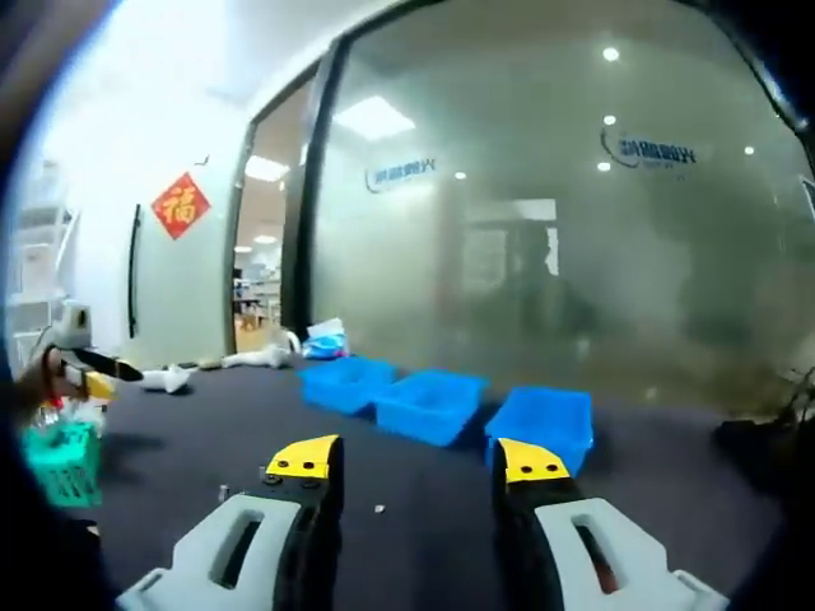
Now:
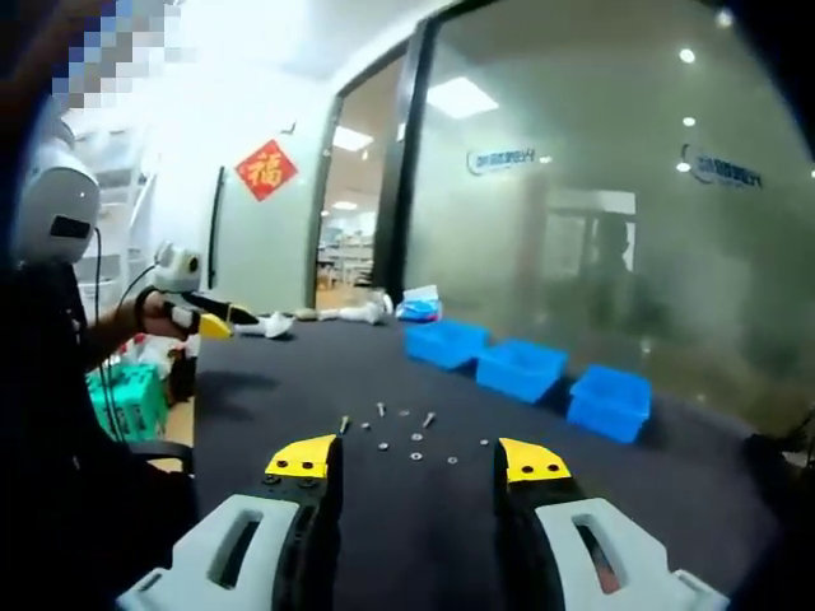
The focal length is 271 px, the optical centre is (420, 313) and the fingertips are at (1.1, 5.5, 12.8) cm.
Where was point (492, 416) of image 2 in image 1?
[400, 465]
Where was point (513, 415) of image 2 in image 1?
[425, 462]
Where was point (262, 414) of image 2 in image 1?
[156, 478]
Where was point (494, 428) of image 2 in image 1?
[405, 478]
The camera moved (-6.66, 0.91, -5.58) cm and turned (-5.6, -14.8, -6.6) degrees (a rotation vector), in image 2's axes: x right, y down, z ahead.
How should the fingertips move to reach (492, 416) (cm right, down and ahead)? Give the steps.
In image 1: (400, 465)
Lens distortion: too large to triangulate
Depth by eye ≈ 33.2 cm
Right of the camera ≈ 9.5 cm
Down from the camera ≈ 13.7 cm
Offset = (right, down, depth) − fingertips = (9.5, 13.7, 33.2) − (1.1, 5.5, 12.8) = (8.4, 8.2, 20.4) cm
Would the fingertips close on that exact spot? no
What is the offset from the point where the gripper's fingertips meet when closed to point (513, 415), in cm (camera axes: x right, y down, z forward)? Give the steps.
In image 1: (425, 462)
Lens distortion: too large to triangulate
Depth by eye ≈ 33.5 cm
Right of the camera ≈ 12.7 cm
Down from the camera ≈ 13.9 cm
Offset = (right, down, depth) − fingertips = (12.7, 13.9, 33.5) − (1.1, 5.5, 12.8) = (11.6, 8.4, 20.7) cm
Would the fingertips close on that exact spot? no
